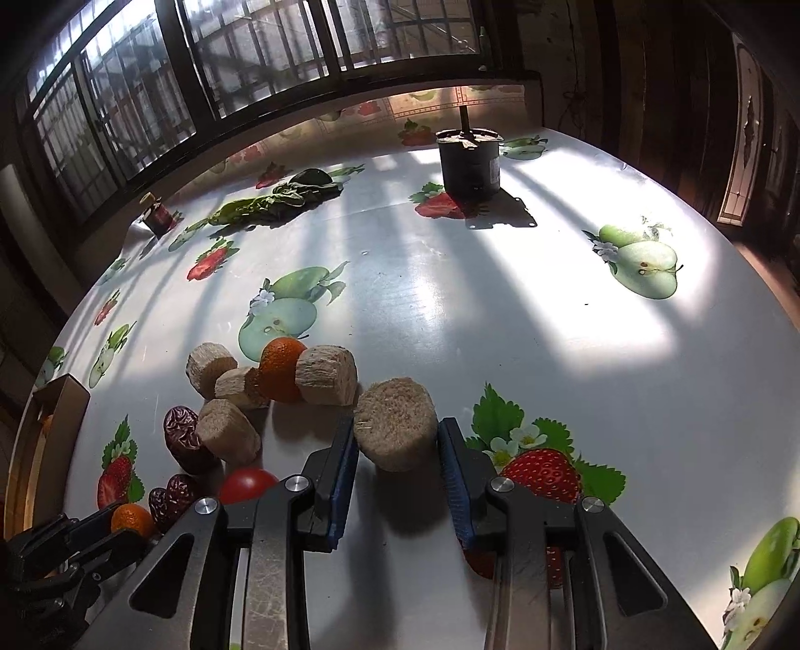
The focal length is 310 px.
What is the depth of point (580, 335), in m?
0.145
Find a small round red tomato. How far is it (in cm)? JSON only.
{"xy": [245, 484], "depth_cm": 10.4}
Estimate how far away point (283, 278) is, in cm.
23.3
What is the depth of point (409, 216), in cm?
25.7
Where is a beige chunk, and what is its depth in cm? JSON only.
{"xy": [395, 423], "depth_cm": 10.5}
